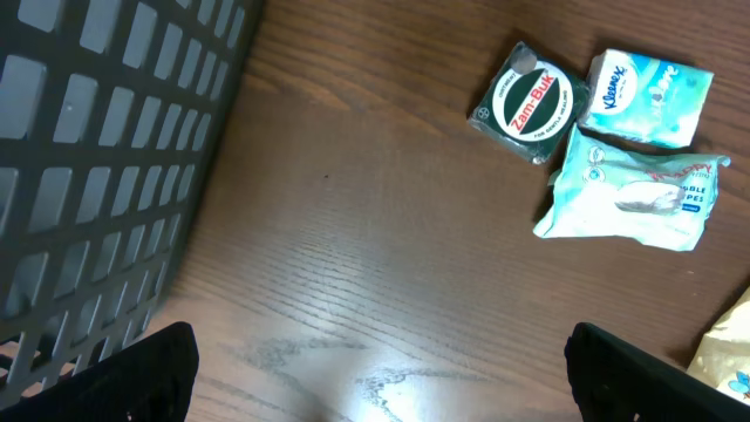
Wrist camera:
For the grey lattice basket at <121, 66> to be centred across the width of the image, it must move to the right.
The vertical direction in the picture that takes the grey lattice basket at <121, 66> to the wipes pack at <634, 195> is down.
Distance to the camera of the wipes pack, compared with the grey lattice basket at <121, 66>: farther.
